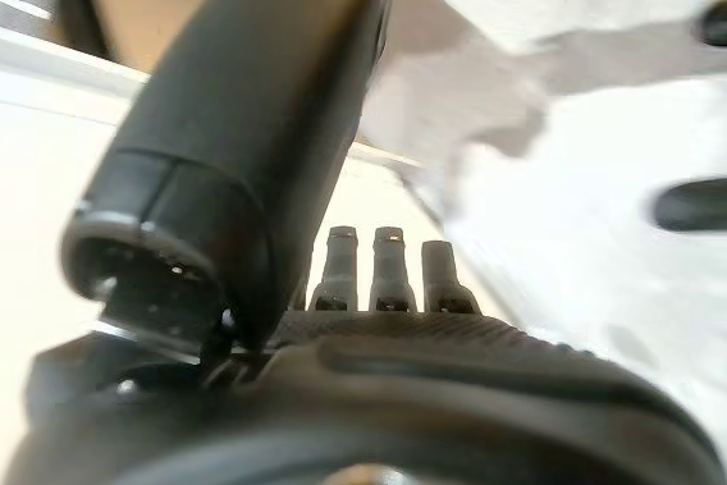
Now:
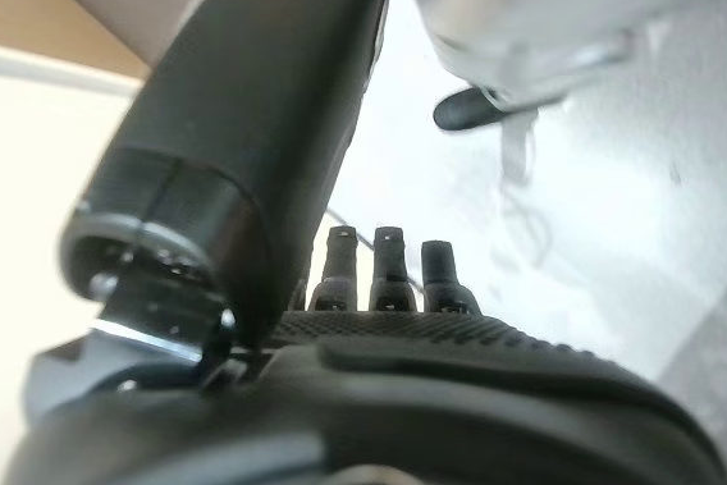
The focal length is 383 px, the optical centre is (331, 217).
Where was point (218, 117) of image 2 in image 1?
on the gripper
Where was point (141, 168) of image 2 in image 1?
on the gripper
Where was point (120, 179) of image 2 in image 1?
on the gripper
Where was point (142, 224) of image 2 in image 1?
on the gripper
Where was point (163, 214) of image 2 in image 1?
on the gripper
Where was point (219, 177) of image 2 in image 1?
on the gripper
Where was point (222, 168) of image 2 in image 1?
on the gripper
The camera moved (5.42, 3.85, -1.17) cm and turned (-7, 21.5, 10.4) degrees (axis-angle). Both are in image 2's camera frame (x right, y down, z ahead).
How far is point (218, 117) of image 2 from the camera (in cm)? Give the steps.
In image 1: it moves with the camera, so can't triangulate
Estimated depth ≈ 5.5 cm
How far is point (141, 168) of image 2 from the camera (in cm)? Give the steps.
In image 1: it moves with the camera, so can't triangulate
Estimated depth ≈ 5.0 cm
